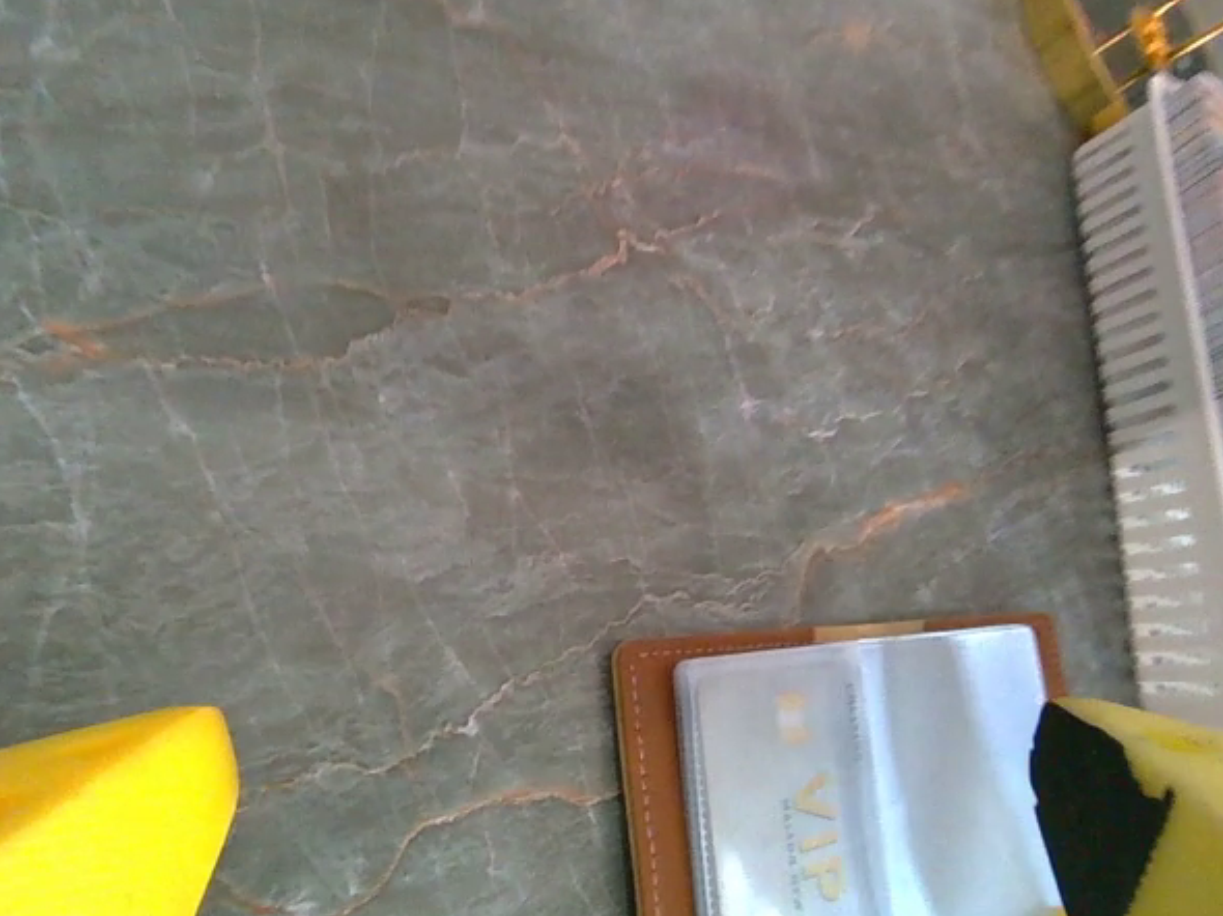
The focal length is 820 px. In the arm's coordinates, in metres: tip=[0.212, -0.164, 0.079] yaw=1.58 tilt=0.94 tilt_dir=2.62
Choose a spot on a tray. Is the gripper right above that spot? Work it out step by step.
Tray: at (1176, 463)
Going straight down, the gripper lands at: (411, 735)
Error right in the image ≈ 0.258 m
Error up in the image ≈ 0.084 m
Image right, in the arm's axes = (cos(yaw), sin(yaw)) = (cos(1.58), sin(1.58)) = (-0.009, 1.000)
Image up, in the arm's axes = (-sin(yaw), cos(yaw)) = (-1.000, -0.009)
Move = error right × image right + error up × image up = 0.258 × (-0.009, 1.000) + 0.084 × (-1.000, -0.009) = (-0.086, 0.257) m
Goal = tip + move = (0.212, -0.164) + (-0.086, 0.257) = (0.126, 0.093) m
Length of the move = √((-0.086)² + 0.257²) = 0.271 m
Lined up (within 0.02 m)? 0.271 ≥ 0.02, so no
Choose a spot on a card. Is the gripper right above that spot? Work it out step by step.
Card: at (836, 813)
Going straight down, the gripper lands at: (411, 735)
Error right in the image ≈ 0.096 m
Error up in the image ≈ -0.019 m
Image right, in the arm's axes = (cos(yaw), sin(yaw)) = (cos(1.58), sin(1.58)) = (-0.009, 1.000)
Image up, in the arm's axes = (-sin(yaw), cos(yaw)) = (-1.000, -0.009)
Move = error right × image right + error up × image up = 0.096 × (-0.009, 1.000) + (-0.019) × (-1.000, -0.009) = (0.018, 0.096) m
Goal = tip + move = (0.212, -0.164) + (0.018, 0.096) = (0.230, -0.068) m
Length of the move = √(0.018² + 0.096²) = 0.098 m
Lined up (within 0.02 m)? 0.098 ≥ 0.02, so no
